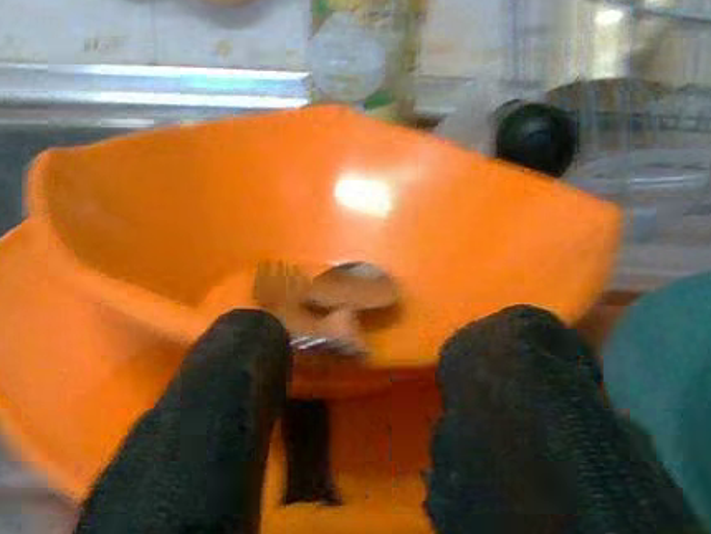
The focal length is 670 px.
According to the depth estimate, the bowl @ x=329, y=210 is 30.9 centimeters from the camera.
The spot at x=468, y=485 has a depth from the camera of 8.2 centimeters.
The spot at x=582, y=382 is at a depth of 7.8 centimeters.
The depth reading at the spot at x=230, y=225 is 29.2 centimeters.
